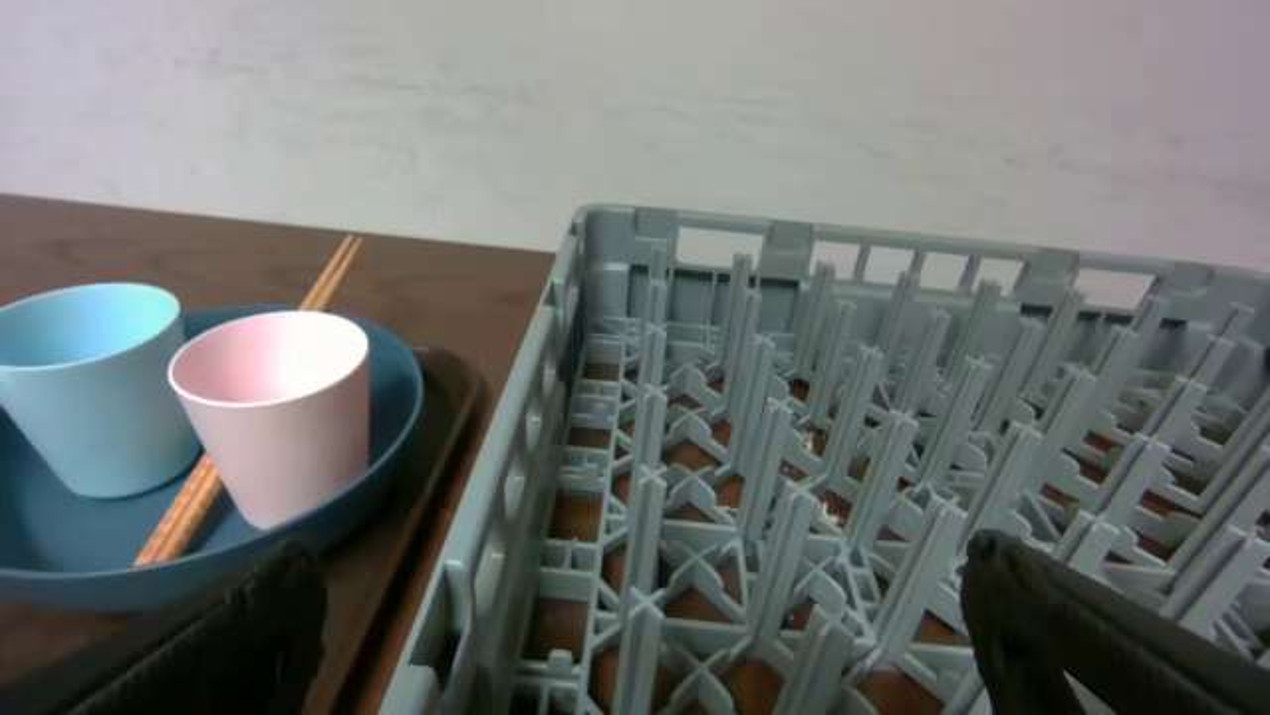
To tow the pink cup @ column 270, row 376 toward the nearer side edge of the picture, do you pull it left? yes
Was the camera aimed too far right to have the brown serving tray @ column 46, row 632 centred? yes
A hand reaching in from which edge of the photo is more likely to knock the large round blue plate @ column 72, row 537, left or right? left
